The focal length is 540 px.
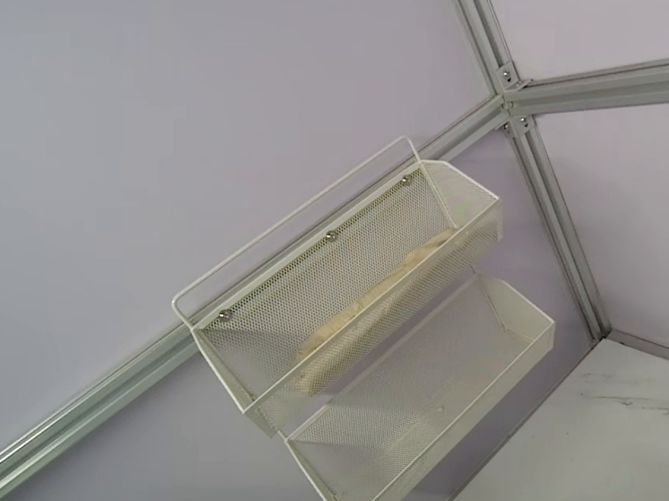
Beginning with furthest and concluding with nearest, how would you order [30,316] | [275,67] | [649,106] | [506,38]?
[506,38] > [275,67] > [30,316] > [649,106]

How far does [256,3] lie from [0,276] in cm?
34.4

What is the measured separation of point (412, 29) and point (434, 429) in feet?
1.548

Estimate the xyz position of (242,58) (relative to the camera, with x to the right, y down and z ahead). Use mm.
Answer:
(-87, -185, 617)

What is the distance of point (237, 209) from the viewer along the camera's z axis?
2.078ft

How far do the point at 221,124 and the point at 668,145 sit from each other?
484 millimetres

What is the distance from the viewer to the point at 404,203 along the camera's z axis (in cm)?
67.1

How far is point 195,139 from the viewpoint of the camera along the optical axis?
61.3cm

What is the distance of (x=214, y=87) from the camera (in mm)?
612

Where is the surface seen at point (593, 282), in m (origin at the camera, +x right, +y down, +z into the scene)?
(0.419, 0.047, 0.798)

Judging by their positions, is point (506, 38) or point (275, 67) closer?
point (275, 67)

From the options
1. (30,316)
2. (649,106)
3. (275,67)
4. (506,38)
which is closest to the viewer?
(649,106)

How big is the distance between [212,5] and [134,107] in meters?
0.124

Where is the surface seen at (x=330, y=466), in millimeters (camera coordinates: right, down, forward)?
(-1, 250, 667)

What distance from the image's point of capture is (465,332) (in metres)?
0.710

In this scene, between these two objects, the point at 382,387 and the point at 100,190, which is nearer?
the point at 100,190

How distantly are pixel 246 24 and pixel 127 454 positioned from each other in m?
0.437

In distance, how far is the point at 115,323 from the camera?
0.608 metres

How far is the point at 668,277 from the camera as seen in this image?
0.636 m

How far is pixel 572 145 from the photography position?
0.673 m

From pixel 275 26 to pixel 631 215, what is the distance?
47.7cm

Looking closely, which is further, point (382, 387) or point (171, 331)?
point (382, 387)

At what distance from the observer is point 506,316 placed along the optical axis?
69.8 cm
